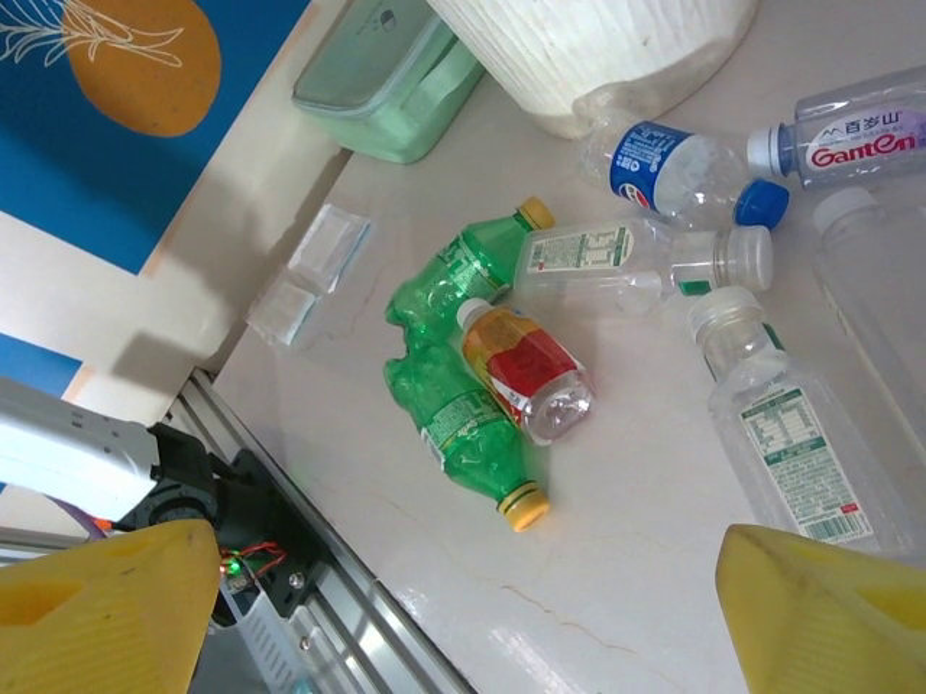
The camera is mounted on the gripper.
> What 3D move in camera directions (left/right, up/down, forward/back) takes the green bottle located at <473, 268> to the position of the blue label located at <647, 143>? (in cm)
right 11.7 / up 7.7 / back 6.3
> The blue label located at <647, 143> is fixed in place; which horizontal direction should the green label located at <473, 408> be shifted to reach it?
right
> For reaching the green label located at <473, 408>, does the green bottle go up or down in the picture?
down
> After a forward step of 20 cm, would the gripper's fingertips sit beyond the green label located at <473, 408>? Write 1 for yes and 0 for no.
0
